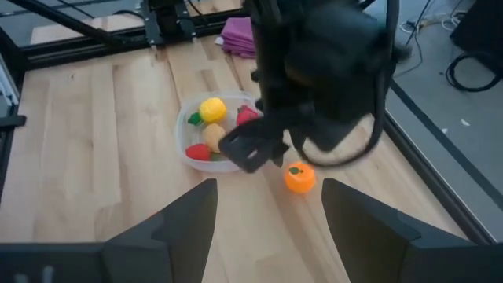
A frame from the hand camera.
Which piece, right or left, would the orange toy fruit @ (299, 175) land in if the picture were sliced top to bottom at a point between the red toy fruit @ (198, 152) and the orange toy fruit @ (299, 175)? Right.
Which side edge of the image is the orange toy fruit @ (299, 175) not nearer to than the red toy fruit @ (198, 152), right or left? Left.
